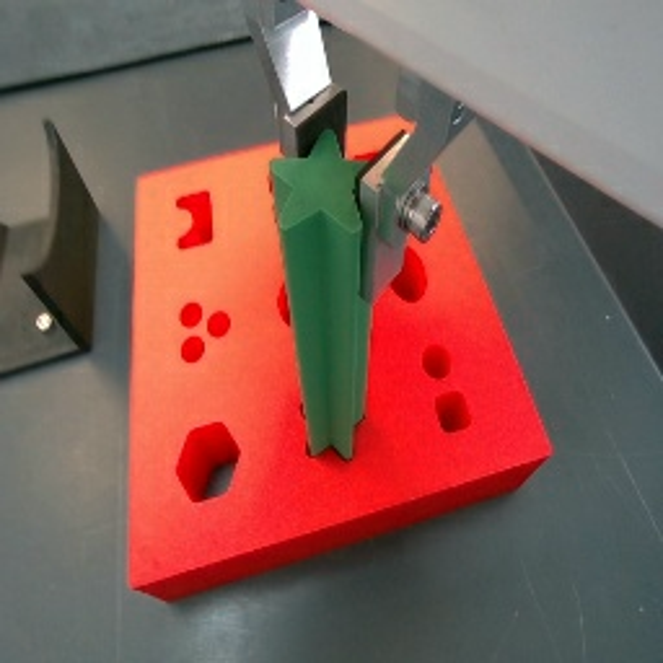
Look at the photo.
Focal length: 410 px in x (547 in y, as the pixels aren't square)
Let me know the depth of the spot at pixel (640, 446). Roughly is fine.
271 millimetres.

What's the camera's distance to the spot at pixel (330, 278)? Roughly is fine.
144 millimetres.

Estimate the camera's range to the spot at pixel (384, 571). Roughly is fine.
245 millimetres.

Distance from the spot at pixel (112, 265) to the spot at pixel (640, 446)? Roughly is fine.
416 millimetres.

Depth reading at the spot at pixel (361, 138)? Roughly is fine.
326 millimetres.

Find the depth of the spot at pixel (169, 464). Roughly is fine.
225 millimetres.

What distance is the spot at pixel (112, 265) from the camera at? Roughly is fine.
346 millimetres.

